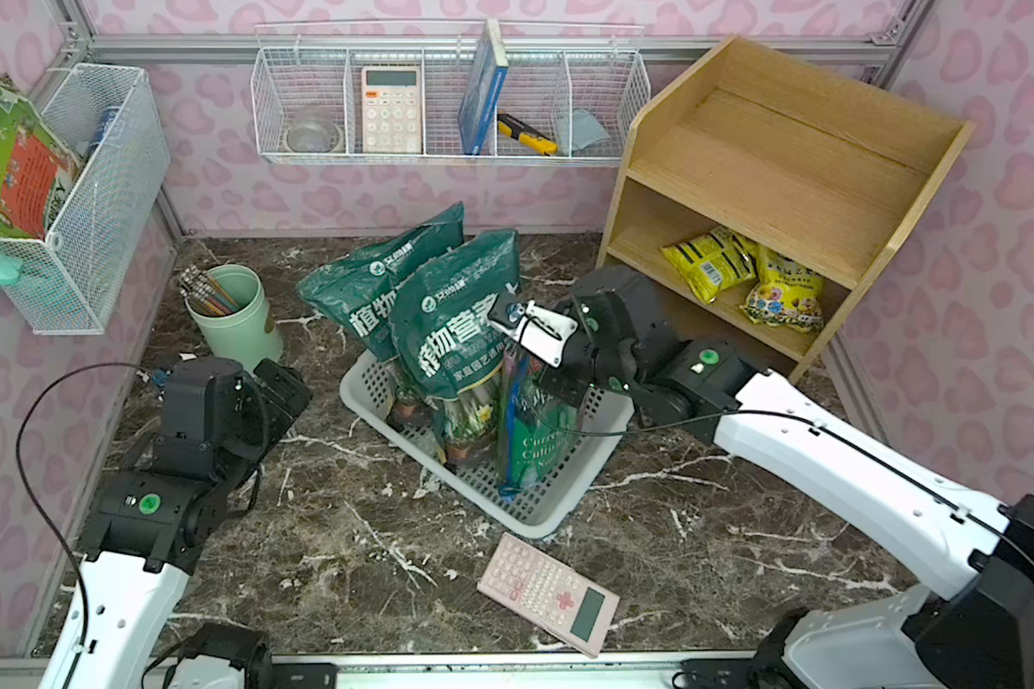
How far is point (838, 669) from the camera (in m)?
0.587
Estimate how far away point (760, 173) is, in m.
0.852
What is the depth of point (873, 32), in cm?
96.6
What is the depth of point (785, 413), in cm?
50.1
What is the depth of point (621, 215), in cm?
92.3
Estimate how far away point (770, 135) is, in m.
0.906
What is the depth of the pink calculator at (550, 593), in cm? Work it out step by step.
Endpoints: (533, 622), (568, 564)
Actual size ≈ 8.0 cm
Size in pixels = sqrt((568 - 533)^2 + (622 - 564)^2) = 68 px
Focal length ≈ 650 px
Distance from the camera = focal length * actual size / size in pixels = 650 * 8.0 / 68 = 76.5 cm
